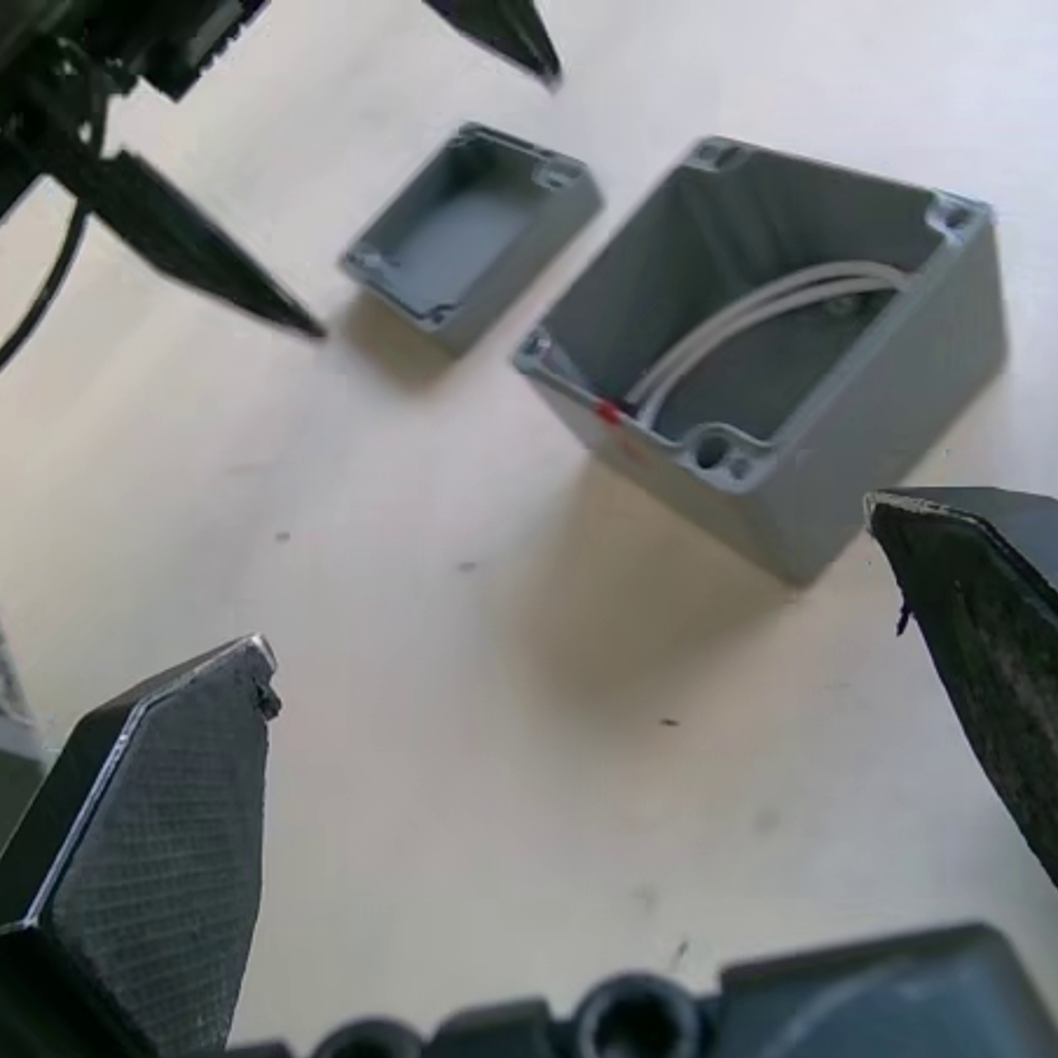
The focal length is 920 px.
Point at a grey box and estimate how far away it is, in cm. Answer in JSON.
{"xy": [820, 403], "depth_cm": 16.0}
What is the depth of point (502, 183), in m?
0.306
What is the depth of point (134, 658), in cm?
27.9
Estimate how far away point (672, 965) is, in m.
0.164
